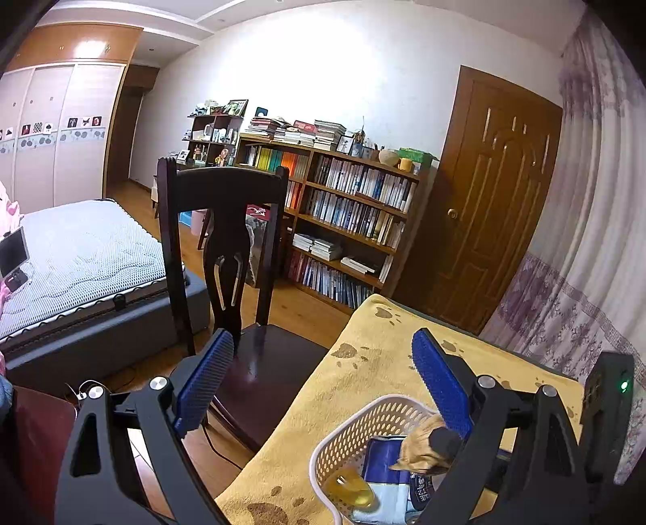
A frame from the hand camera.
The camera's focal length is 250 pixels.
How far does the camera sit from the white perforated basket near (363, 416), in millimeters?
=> 223 mm
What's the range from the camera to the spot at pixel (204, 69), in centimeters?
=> 240.8 cm
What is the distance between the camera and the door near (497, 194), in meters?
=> 1.355 m
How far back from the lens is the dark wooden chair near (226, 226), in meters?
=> 0.605 m
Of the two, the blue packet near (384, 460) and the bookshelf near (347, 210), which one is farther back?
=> the bookshelf
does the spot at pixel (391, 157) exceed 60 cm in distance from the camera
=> yes
